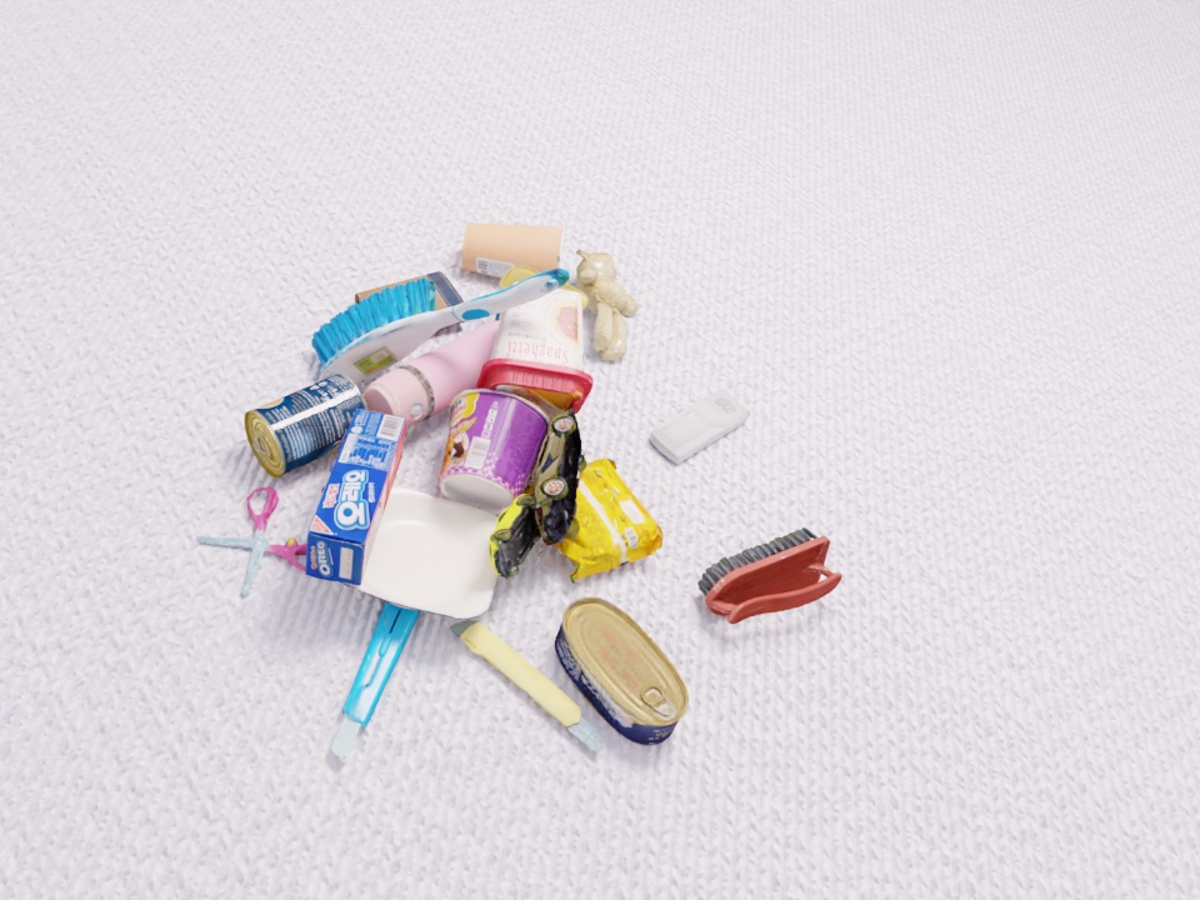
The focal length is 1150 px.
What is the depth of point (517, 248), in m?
1.39
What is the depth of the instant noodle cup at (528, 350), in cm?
121.9
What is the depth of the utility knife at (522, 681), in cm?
106.9
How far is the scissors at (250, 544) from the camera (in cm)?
113.2
